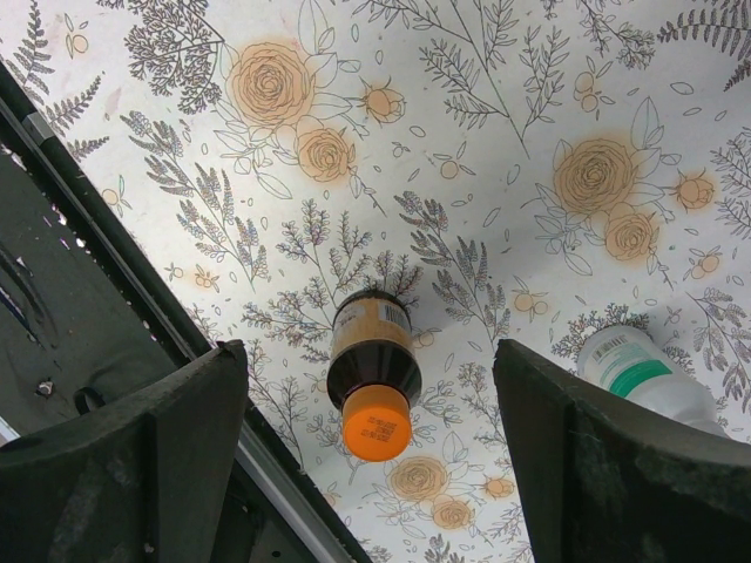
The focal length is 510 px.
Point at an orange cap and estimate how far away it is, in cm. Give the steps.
Location: (377, 407)
Edge pixels: (376, 385), (376, 461)
Size in the image = 461 - 385 = 76 px
Real size ~ 3.2 cm
Distance = focal length * real size / size in the image = 510 * 3.2 / 76 = 21.5 cm
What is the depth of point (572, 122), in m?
0.254
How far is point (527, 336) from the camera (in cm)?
30.1
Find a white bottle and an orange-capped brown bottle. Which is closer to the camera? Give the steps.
White bottle: pixel (622, 364), depth ~ 26.9 cm
Orange-capped brown bottle: pixel (373, 374), depth ~ 21.9 cm
Depths: 21.9 < 26.9
Closer to the camera: orange-capped brown bottle
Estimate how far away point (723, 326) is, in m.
0.301
